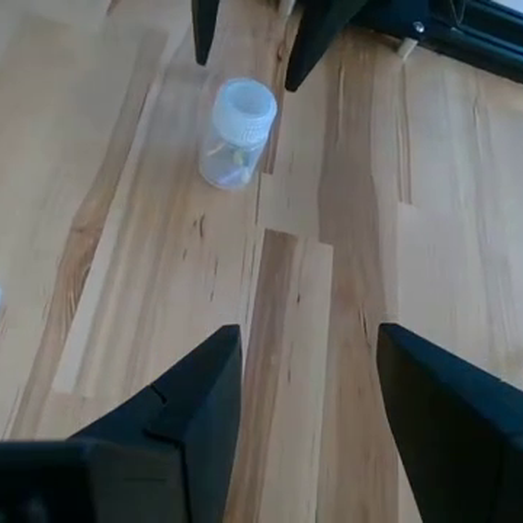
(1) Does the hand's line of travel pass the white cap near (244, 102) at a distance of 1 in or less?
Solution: No.
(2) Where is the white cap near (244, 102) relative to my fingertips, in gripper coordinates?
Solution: Left: 1.0 in, then up: 1.9 in, then forward: 6.4 in.
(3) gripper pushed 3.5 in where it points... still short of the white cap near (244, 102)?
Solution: Yes.
